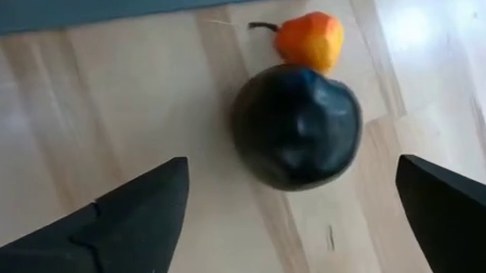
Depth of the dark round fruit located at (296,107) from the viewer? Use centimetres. Roughly 14.4 centimetres
